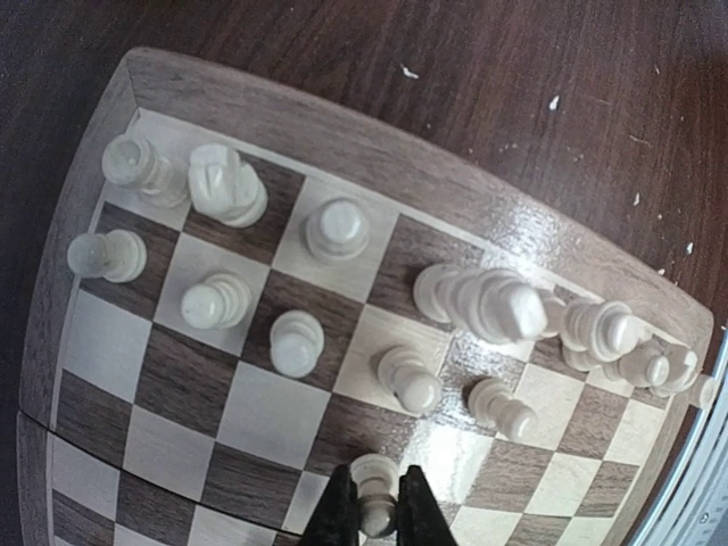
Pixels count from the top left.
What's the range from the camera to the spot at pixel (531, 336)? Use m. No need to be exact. Looks like 0.07 m.
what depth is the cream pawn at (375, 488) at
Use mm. Maybe 85 mm.
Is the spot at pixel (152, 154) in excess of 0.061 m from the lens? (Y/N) Y
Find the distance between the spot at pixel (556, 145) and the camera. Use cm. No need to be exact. Roughly 15 cm from the viewpoint.
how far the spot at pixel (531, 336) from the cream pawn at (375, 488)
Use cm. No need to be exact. Approximately 5 cm.
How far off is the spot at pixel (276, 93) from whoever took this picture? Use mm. About 108 mm from the camera.
